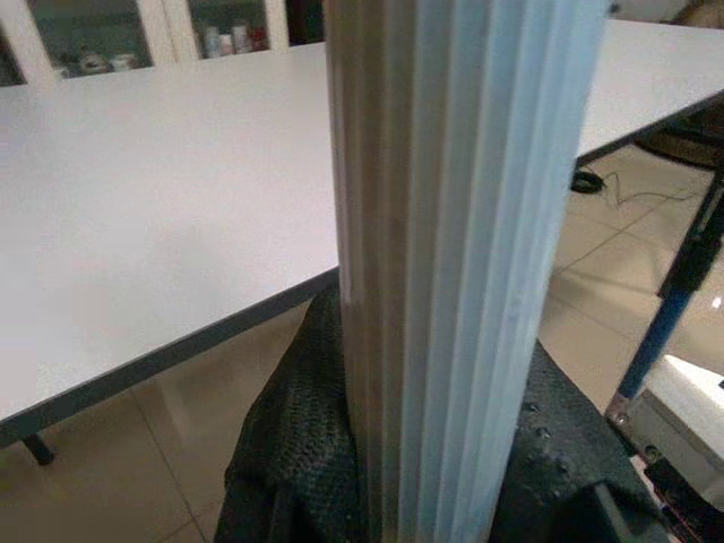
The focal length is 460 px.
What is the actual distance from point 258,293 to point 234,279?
0.024 metres

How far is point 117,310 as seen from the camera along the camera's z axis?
0.277 metres

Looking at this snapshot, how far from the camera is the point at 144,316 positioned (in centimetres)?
27.2

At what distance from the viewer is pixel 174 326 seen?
26.3 cm

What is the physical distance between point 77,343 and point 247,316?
9.4 centimetres

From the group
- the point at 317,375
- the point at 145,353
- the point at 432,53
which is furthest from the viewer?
the point at 145,353

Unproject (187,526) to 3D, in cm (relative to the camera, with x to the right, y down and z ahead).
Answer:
(-32.9, 48.2, 85.2)

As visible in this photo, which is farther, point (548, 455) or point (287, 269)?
point (287, 269)

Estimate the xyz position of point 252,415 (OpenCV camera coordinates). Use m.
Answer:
(-0.015, 0.020, 0.062)

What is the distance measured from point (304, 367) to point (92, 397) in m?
0.222

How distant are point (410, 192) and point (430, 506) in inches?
1.55

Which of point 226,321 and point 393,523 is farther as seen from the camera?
point 226,321

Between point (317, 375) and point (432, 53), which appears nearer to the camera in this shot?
point (432, 53)

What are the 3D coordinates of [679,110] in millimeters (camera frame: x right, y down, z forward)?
(414, -209, 587)

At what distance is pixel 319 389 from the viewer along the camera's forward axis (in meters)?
0.062

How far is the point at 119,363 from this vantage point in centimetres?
24.2

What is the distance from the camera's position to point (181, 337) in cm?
25.6

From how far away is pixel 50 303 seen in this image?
28.2 centimetres

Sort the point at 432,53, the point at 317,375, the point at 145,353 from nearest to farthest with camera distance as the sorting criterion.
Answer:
the point at 432,53
the point at 317,375
the point at 145,353

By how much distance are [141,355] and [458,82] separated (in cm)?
24.9

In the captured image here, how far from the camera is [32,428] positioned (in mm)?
224

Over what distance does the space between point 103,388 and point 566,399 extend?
0.245 metres

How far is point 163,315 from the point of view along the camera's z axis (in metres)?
0.272
